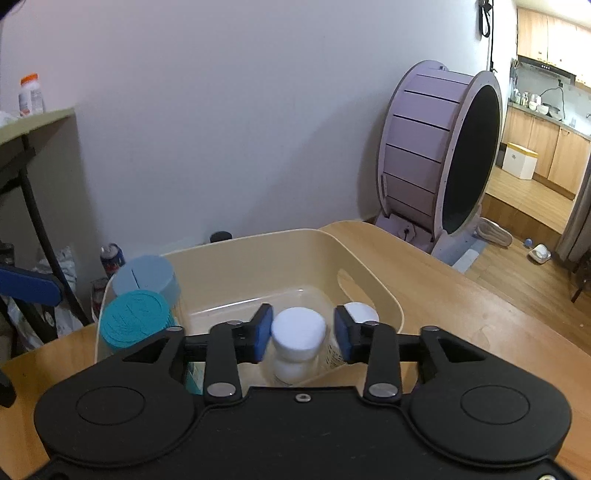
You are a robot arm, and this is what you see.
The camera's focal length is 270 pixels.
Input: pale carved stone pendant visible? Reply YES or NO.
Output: NO.
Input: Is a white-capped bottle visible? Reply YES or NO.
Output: YES.
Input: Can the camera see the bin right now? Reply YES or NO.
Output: YES.
